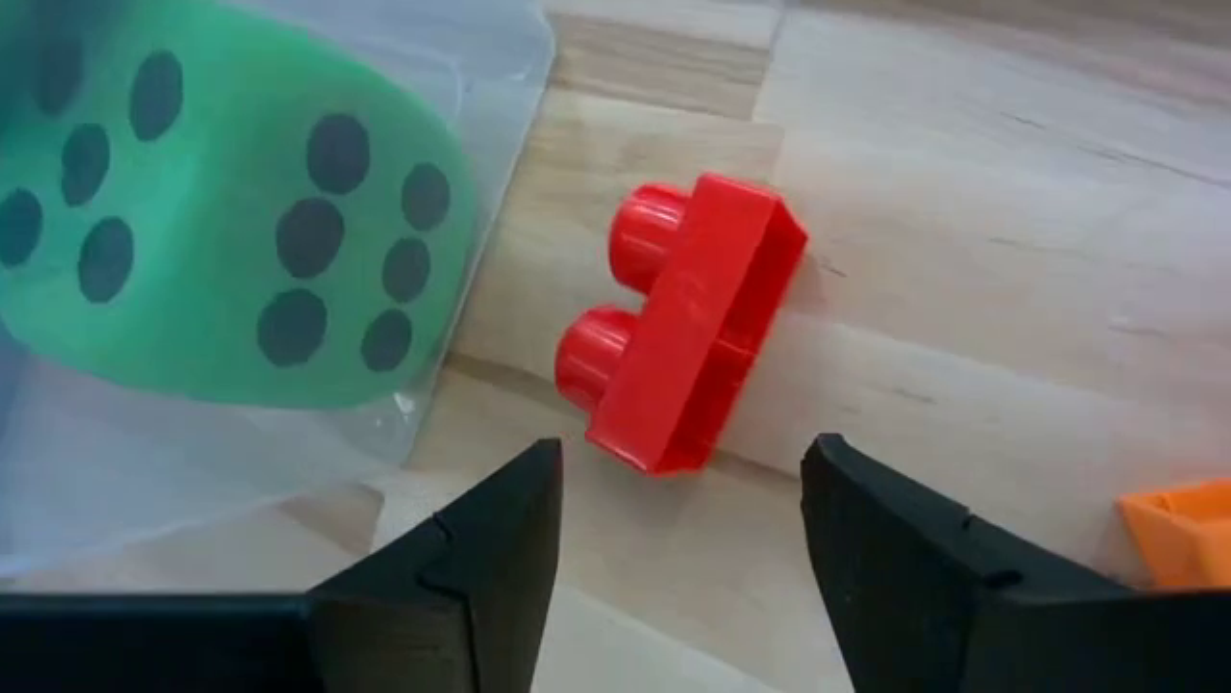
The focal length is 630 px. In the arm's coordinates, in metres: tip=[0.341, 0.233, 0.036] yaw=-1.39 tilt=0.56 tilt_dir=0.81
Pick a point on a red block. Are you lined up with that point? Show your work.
Red block: at (683, 316)
Going straight down, the gripper lands at: (731, 445)
Error right in the image ≈ -0.003 m
Error up in the image ≈ 0.028 m
Image right, in the arm's axes = (cos(yaw), sin(yaw)) = (cos(-1.39), sin(-1.39)) = (0.180, -0.984)
Image up, in the arm's axes = (-sin(yaw), cos(yaw)) = (0.984, 0.180)
Move = error right × image right + error up × image up = -0.003 × (0.180, -0.984) + 0.028 × (0.984, 0.180) = (0.027, 0.008) m
Goal = tip + move = (0.341, 0.233) + (0.027, 0.008) = (0.368, 0.241) m
Distance to move = √(0.027² + 0.008²) = 0.028 m
Lined up (within 0.02 m)? 0.028 ≥ 0.02, so no
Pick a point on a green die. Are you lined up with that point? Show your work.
Green die: at (212, 212)
Going straight down, the gripper lands at: (731, 445)
Error right in the image ≈ -0.078 m
Error up in the image ≈ 0.045 m
Image right, in the arm's axes = (cos(yaw), sin(yaw)) = (cos(-1.39), sin(-1.39)) = (0.180, -0.984)
Image up, in the arm's axes = (-sin(yaw), cos(yaw)) = (0.984, 0.180)
Move = error right × image right + error up × image up = -0.078 × (0.180, -0.984) + 0.045 × (0.984, 0.180) = (0.030, 0.085) m
Goal = tip + move = (0.341, 0.233) + (0.030, 0.085) = (0.371, 0.318) m
Distance to move = √(0.030² + 0.085²) = 0.090 m
Lined up (within 0.02 m)? 0.090 ≥ 0.02, so no
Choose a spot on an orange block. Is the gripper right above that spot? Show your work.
Orange block: at (1178, 530)
Going straight down, the gripper lands at: (731, 445)
Error right in the image ≈ 0.081 m
Error up in the image ≈ -0.013 m
Image right, in the arm's axes = (cos(yaw), sin(yaw)) = (cos(-1.39), sin(-1.39)) = (0.180, -0.984)
Image up, in the arm's axes = (-sin(yaw), cos(yaw)) = (0.984, 0.180)
Move = error right × image right + error up × image up = 0.081 × (0.180, -0.984) + (-0.013) × (0.984, 0.180) = (0.002, -0.082) m
Goal = tip + move = (0.341, 0.233) + (0.002, -0.082) = (0.343, 0.151) m
Distance to move = √(0.002² + (-0.082)²) = 0.082 m
Lined up (within 0.02 m)? 0.082 ≥ 0.02, so no
